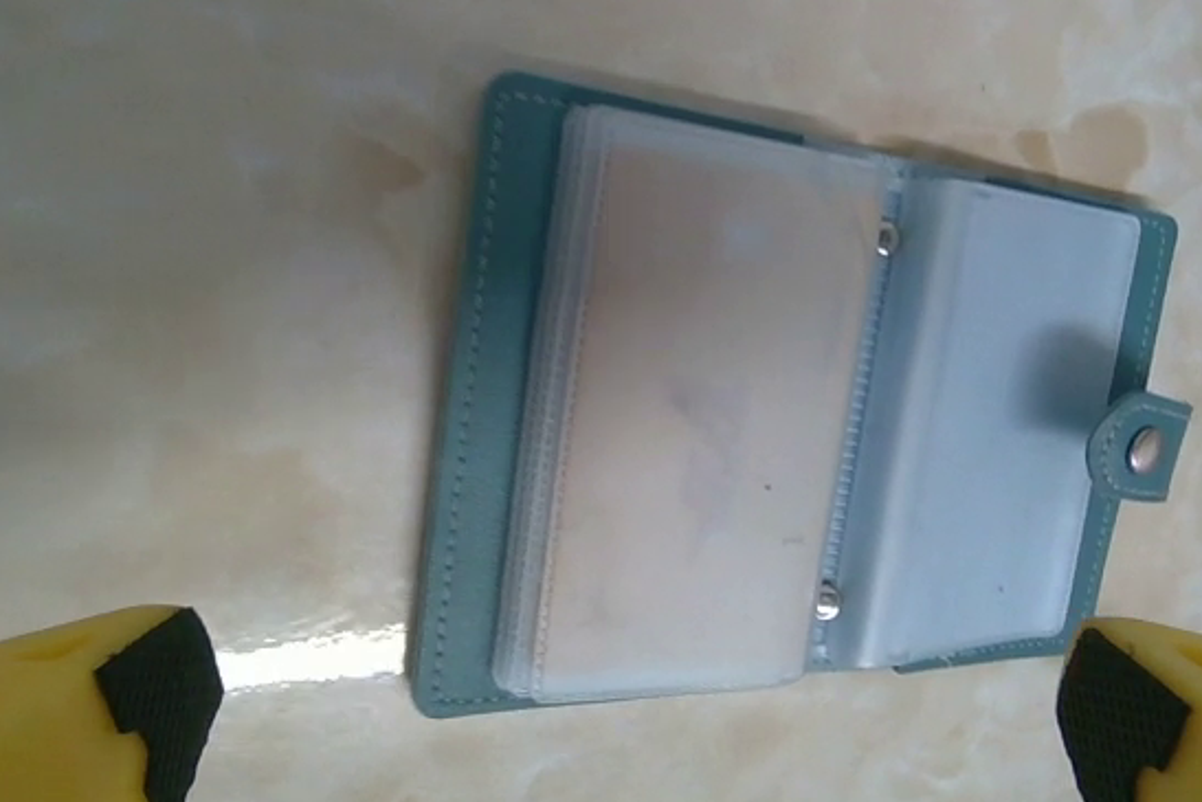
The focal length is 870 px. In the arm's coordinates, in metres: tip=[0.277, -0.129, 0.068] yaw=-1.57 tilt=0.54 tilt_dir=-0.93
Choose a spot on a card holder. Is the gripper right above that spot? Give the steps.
Card holder: pixel (796, 409)
Where the gripper would land: (501, 514)
Error right in the image ≈ 0.052 m
Error up in the image ≈ 0.014 m
Image right, in the arm's axes = (cos(yaw), sin(yaw)) = (cos(-1.57), sin(-1.57)) = (0.001, -1.000)
Image up, in the arm's axes = (-sin(yaw), cos(yaw)) = (1.000, 0.001)
Move = error right · image right + error up · image up = 0.052 · (0.001, -1.000) + 0.014 · (1.000, 0.001) = (0.014, -0.052) m
Target = tip + move = (0.277, -0.129) + (0.014, -0.052) = (0.291, -0.181) m
Length of the move = √(0.014² + (-0.052)²) = 0.054 m
Lined up (within 0.02 m)? 0.054 ≥ 0.02, so no
